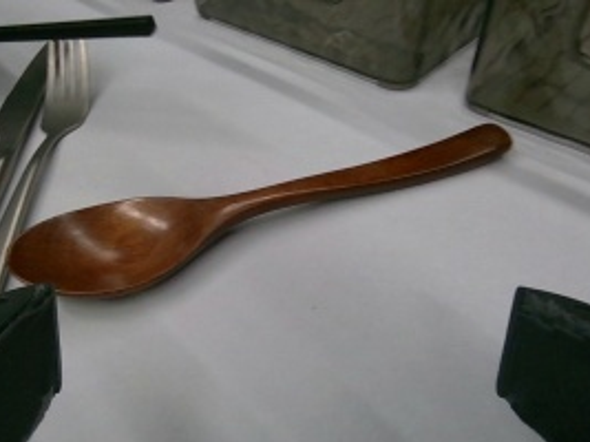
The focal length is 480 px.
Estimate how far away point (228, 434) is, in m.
0.13
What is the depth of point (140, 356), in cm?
14.6
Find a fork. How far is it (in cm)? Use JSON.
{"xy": [65, 111], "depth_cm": 23.4}
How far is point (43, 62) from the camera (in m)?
0.27
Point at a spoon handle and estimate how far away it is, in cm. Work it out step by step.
Pixel: (476, 146)
Opposite edges: (224, 216), (510, 138)
Apparent size = √((510 − 224)² + (216 − 138)²) = 296 px
True size ≈ 10.7 cm
Depth = focal length × true size ÷ apparent size = 480 × 10.7 ÷ 296 = 17.4 cm
